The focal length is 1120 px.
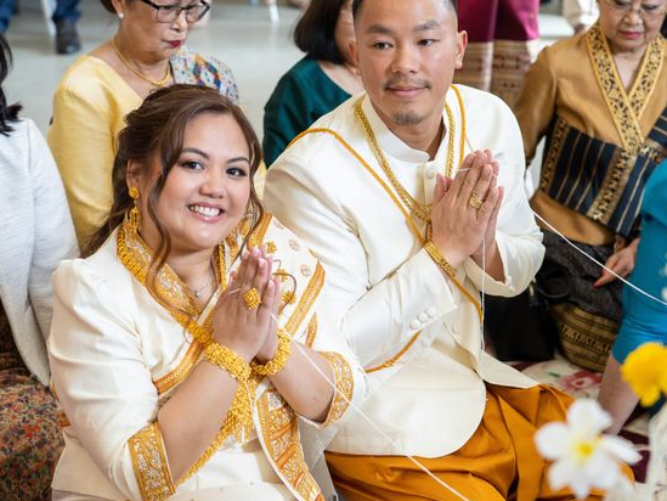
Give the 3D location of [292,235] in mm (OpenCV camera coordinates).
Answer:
(-71, -26, 1931)

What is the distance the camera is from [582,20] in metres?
4.50

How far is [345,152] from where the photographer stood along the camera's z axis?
2116mm

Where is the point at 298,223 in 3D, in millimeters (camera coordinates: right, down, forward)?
(-65, -51, 2087)

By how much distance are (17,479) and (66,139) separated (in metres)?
0.91

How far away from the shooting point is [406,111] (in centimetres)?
208

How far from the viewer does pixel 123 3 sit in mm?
2837

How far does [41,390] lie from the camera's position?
2.36m

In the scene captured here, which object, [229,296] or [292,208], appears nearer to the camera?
[229,296]

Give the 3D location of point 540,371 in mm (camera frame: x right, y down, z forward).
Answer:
(545, 319, 2953)

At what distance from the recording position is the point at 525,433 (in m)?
2.14

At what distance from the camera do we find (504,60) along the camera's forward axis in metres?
3.97

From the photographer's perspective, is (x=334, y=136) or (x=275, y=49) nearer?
(x=334, y=136)

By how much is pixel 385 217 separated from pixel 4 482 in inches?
36.2

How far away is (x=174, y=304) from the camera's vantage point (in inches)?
67.7

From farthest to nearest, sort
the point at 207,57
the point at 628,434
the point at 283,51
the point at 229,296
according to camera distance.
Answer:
1. the point at 283,51
2. the point at 207,57
3. the point at 628,434
4. the point at 229,296

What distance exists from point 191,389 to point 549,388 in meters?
0.91

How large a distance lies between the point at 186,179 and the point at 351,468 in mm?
653

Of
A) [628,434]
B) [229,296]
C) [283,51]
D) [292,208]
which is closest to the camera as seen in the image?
[229,296]

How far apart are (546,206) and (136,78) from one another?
115 centimetres

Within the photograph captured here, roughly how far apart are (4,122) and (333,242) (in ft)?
2.65

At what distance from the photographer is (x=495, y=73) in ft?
13.2

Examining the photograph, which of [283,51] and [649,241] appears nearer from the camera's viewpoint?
[649,241]
